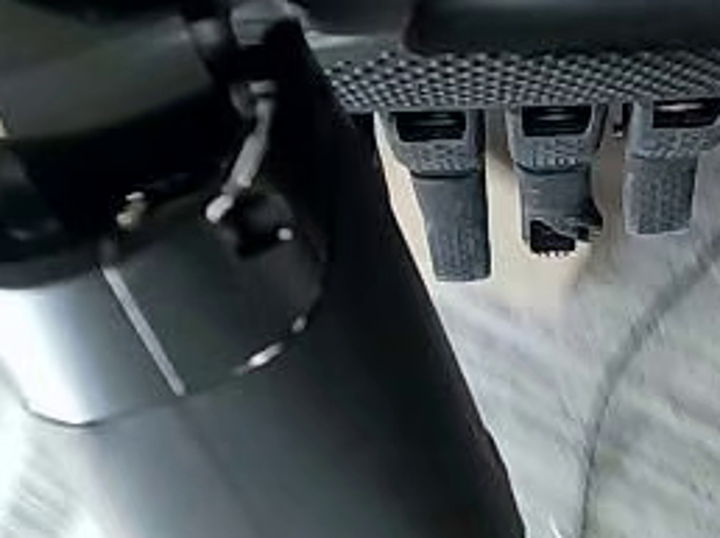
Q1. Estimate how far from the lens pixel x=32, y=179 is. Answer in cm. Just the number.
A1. 6.9

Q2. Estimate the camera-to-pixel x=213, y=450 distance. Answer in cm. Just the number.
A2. 7.0

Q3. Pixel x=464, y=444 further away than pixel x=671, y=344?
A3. No

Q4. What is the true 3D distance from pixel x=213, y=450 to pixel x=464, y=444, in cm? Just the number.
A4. 2.6

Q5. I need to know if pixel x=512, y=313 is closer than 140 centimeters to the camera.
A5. Yes

